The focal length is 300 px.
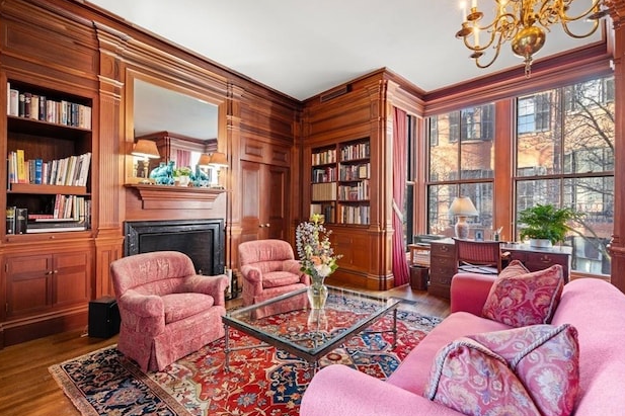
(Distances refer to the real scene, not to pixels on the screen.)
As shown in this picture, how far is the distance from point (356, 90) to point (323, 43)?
49.3 inches

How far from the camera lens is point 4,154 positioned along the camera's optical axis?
2629 millimetres

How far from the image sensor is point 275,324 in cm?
213

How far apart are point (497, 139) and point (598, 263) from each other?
210cm

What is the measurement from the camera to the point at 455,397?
0.90m

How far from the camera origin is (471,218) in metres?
4.94

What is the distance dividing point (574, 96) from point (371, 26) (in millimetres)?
3064

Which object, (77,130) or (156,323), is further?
(77,130)

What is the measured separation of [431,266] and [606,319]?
316cm

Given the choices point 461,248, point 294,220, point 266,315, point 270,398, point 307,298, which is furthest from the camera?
point 294,220

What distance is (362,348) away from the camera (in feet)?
8.37

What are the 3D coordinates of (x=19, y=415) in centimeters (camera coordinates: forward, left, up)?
(176, 170, -121)

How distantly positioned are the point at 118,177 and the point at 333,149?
326 cm

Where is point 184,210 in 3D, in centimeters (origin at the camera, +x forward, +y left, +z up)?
(384, 163, -3)

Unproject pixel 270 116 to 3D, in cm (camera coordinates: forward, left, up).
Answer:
(505, 70, 153)

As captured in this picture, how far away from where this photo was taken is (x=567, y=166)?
407 cm

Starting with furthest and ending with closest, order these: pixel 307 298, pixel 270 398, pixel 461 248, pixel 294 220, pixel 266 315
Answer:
pixel 294 220 > pixel 461 248 > pixel 307 298 > pixel 266 315 > pixel 270 398

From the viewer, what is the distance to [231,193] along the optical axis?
4.39 metres

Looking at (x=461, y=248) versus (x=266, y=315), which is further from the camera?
(x=461, y=248)

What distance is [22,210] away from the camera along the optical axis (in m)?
2.76

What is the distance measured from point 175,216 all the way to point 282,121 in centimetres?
249

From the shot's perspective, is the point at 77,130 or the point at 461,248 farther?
the point at 461,248

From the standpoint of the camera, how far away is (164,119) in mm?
3707
